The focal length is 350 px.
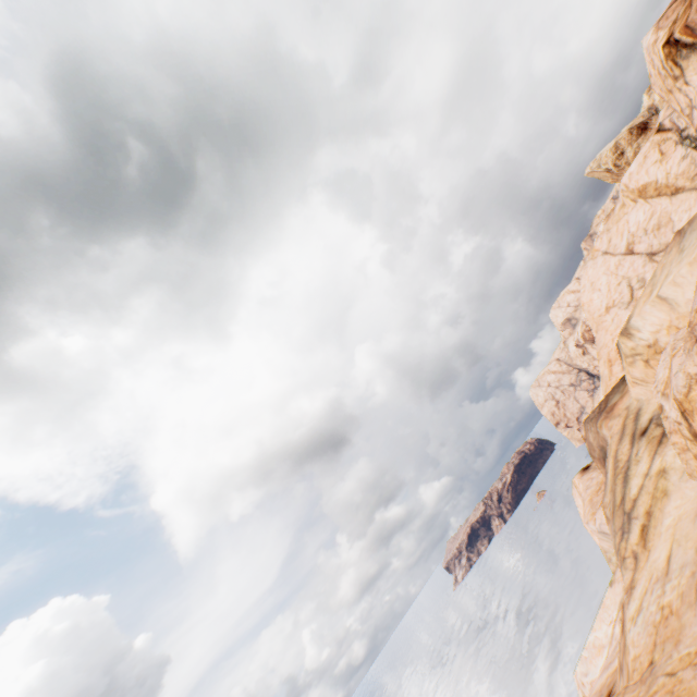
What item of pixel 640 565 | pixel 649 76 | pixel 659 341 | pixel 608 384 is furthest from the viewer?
pixel 608 384

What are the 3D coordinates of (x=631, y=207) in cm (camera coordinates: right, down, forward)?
(1665, -831, 2053)

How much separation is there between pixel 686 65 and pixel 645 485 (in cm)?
1267

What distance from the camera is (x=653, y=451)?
987 centimetres

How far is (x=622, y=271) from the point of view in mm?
21047

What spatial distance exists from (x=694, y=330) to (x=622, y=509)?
5902mm

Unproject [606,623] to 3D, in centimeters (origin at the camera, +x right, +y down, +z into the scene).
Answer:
(1201, 1282, 1625)

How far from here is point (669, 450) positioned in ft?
30.4

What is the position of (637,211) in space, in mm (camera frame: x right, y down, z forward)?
(16529, -7813, 19922)

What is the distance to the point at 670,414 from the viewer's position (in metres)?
8.14

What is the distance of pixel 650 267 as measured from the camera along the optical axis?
62.8 feet

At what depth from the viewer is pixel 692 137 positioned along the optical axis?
15.3 metres

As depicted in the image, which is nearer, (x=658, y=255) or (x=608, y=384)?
(x=658, y=255)

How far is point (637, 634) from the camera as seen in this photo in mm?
6727

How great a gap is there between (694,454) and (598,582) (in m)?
77.2

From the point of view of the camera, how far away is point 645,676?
5.64 meters

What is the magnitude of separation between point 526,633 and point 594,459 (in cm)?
8846

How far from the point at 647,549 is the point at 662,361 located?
4.84m

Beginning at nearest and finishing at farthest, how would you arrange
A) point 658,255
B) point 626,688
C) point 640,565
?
point 626,688
point 640,565
point 658,255

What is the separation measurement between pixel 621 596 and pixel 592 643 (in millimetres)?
2952

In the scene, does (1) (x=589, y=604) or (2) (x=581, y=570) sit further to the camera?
(2) (x=581, y=570)

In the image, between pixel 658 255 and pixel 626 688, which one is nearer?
pixel 626 688

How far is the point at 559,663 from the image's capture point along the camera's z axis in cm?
5738
